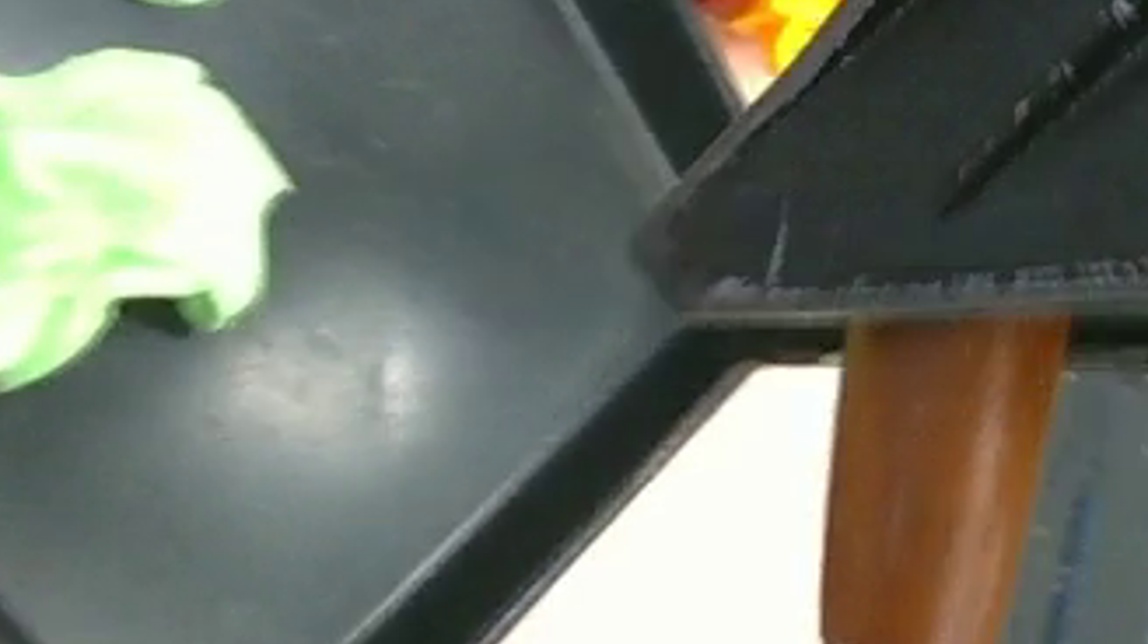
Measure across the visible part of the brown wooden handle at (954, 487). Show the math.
Actual span ≈ 2.3 cm
Edges: (834, 473), (1032, 497)
Span in pixels = √((1032 − 834)² + (497 − 473)²) = 199 px
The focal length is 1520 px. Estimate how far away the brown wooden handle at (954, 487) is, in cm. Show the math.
Distance = focal length × actual span ÷ span in pixels = 1520 × 2.3 ÷ 199 = 17.6 cm
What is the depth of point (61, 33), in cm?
30.9
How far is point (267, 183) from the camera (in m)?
0.322
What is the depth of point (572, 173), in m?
0.394
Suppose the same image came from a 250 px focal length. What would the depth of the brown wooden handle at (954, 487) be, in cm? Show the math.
Distance = focal length × actual span ÷ span in pixels = 250 × 2.3 ÷ 199 = 2.9 cm
